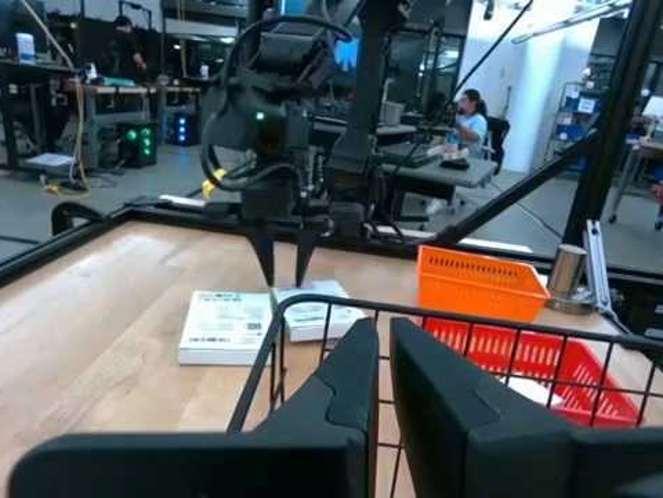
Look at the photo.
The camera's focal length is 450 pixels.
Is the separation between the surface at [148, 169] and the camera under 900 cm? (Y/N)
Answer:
Y
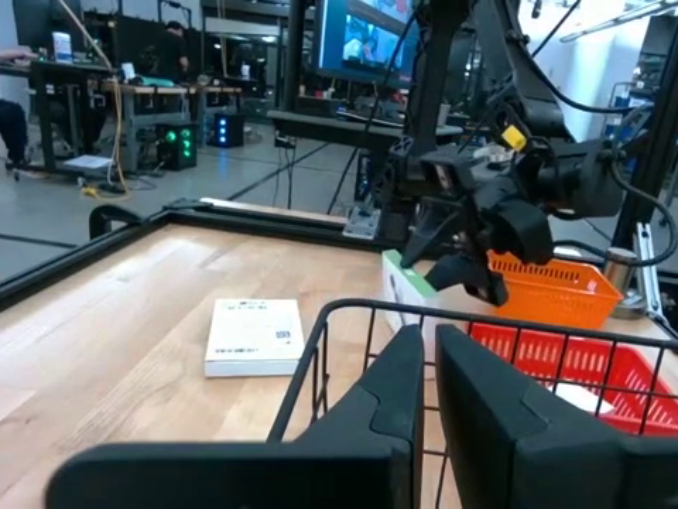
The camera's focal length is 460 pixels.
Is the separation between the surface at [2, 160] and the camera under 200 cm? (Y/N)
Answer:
N
